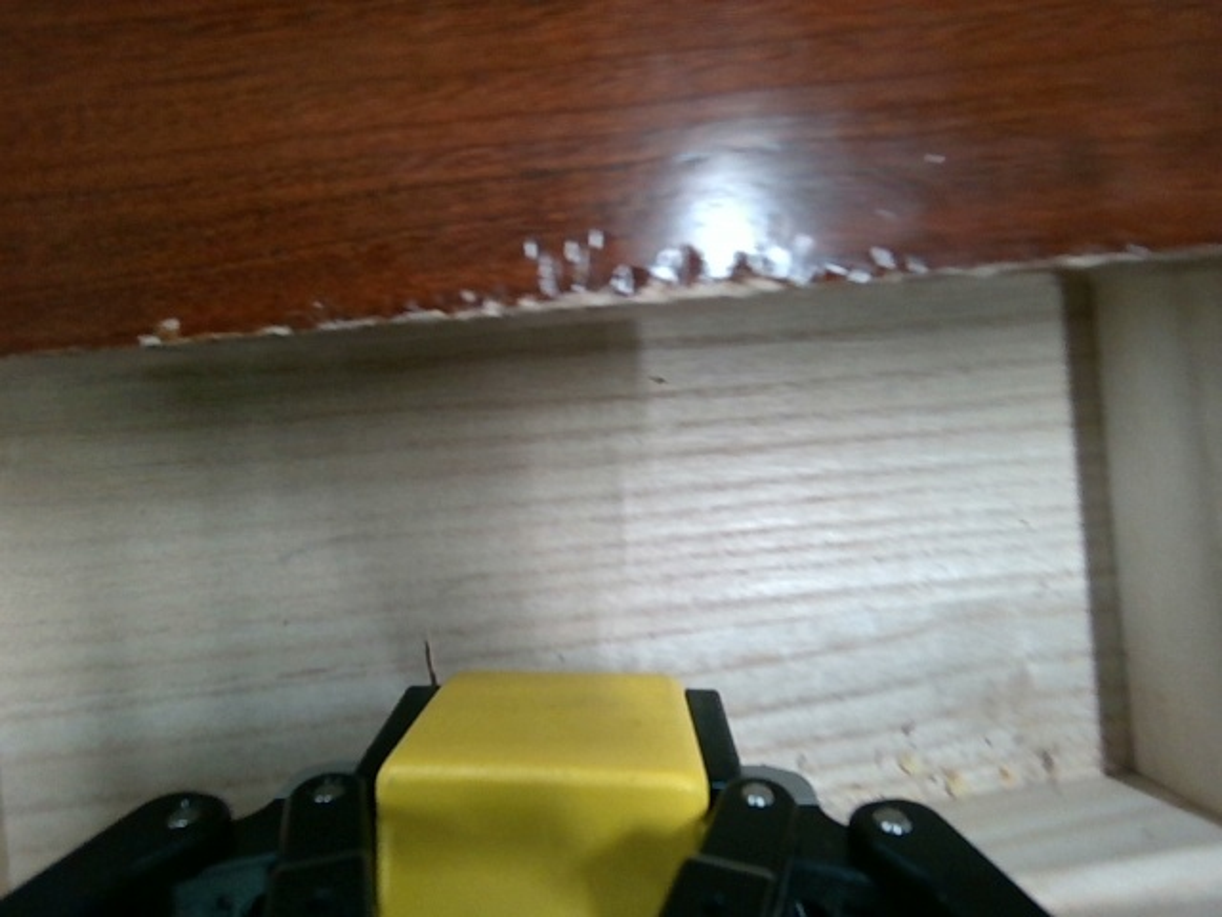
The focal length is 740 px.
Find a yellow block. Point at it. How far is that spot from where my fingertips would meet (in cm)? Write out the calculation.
Where the fingertips would meet: at (567, 730), depth ≈ 16.4 cm
Yellow block: at (541, 793), depth ≈ 10.6 cm
Ahead = object depth − fingertip depth = 10.6 − 16.4 = -5.8 cm
Right of the fingertips ≈ 0.0 cm
Down from the fingertips ≈ -1.2 cm
Total distance = √(ahead² + right² + down²) = √((-5.8)² + 0.0² + (-1.2)²) = 5.9 cm
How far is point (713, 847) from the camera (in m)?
0.100
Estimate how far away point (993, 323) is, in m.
0.202
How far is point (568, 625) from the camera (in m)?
0.194
